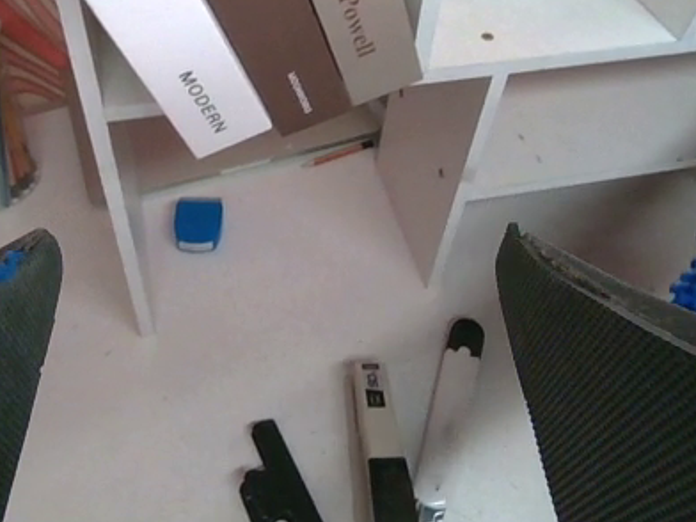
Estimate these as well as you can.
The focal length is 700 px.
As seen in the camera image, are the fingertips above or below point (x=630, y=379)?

In the camera image, the fingertips are above point (x=630, y=379).

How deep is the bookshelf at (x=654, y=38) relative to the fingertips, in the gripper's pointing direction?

26.8 cm ahead.

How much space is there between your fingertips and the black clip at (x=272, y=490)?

The fingertips are 38.8 cm from the black clip at (x=272, y=490).

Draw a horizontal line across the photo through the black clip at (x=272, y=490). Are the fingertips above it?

Yes.

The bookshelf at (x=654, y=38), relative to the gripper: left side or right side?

Looks like right.

